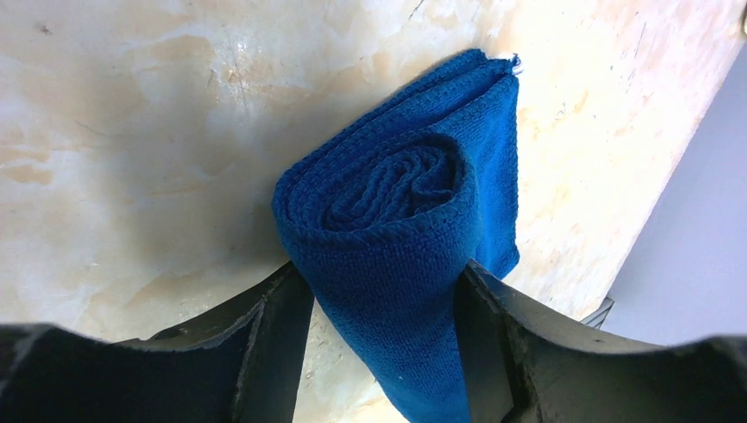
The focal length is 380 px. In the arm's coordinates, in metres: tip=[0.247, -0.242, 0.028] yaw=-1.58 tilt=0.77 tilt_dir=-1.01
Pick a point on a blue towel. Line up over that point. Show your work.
Blue towel: pixel (395, 206)
Where the gripper would land: (379, 260)
Offset right in the image ≈ -0.001 m
Offset up in the image ≈ 0.028 m
Image right, in the arm's axes = (cos(yaw), sin(yaw)) = (cos(-1.58), sin(-1.58)) = (-0.009, -1.000)
Image up, in the arm's axes = (-sin(yaw), cos(yaw)) = (1.000, -0.009)
Move = offset right × image right + offset up × image up = -0.001 × (-0.009, -1.000) + 0.028 × (1.000, -0.009) = (0.028, 0.001) m
Goal = tip + move = (0.247, -0.242) + (0.028, 0.001) = (0.275, -0.241) m
Distance to move = √(0.028² + 0.001²) = 0.028 m
Lined up before moving (within 0.02 m)? 0.028 ≥ 0.02, so no
